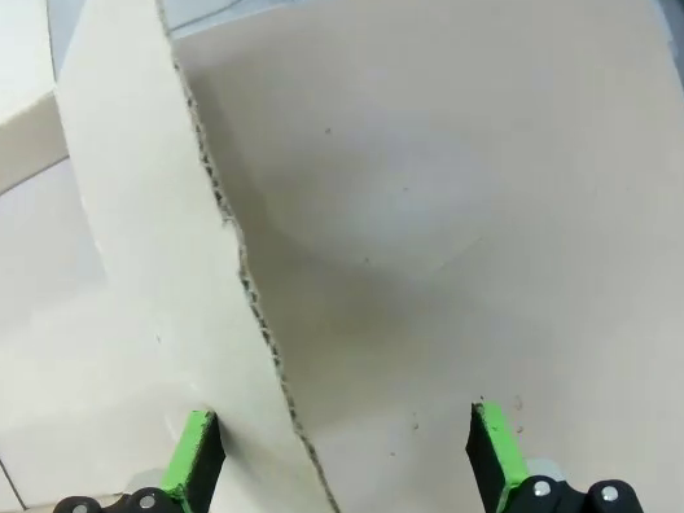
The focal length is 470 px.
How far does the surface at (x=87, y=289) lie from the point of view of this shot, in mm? Depth: 292 mm.
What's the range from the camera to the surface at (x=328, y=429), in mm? 308 mm, roughly.
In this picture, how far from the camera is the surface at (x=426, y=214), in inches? 11.8 in, roughly.
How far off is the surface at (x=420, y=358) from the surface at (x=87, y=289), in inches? Around 9.2 in.
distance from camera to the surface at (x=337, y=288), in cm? About 30.2 cm from the camera.
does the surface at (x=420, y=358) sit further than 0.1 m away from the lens Yes
